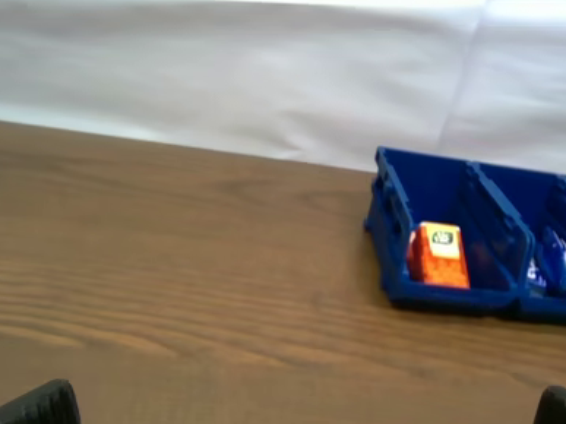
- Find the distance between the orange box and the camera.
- About 39 cm from the camera.
